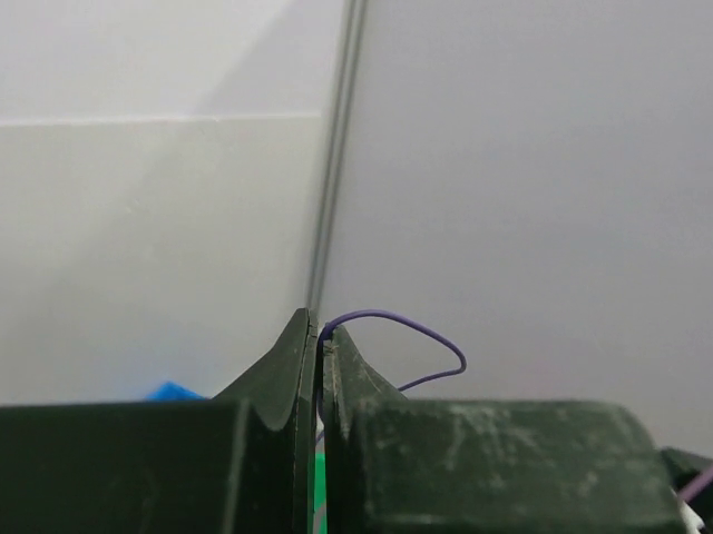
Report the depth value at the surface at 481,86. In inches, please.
32.5
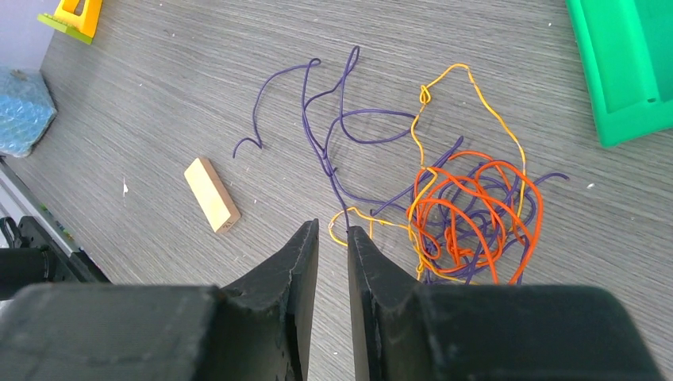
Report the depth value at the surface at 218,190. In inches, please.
12.5
